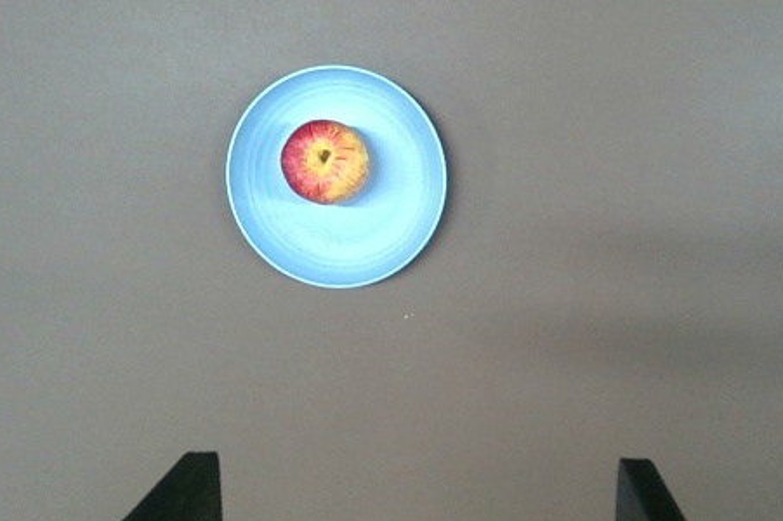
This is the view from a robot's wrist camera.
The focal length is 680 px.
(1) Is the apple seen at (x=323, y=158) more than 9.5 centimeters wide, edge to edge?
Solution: Nope
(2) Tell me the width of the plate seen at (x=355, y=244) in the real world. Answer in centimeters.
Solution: 19.8 centimeters
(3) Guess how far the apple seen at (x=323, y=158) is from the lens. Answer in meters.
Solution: 0.560 meters
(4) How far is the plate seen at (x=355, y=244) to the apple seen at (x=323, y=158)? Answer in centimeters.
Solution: 9.6 centimeters
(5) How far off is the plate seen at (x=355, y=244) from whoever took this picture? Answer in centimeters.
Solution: 62.2 centimeters
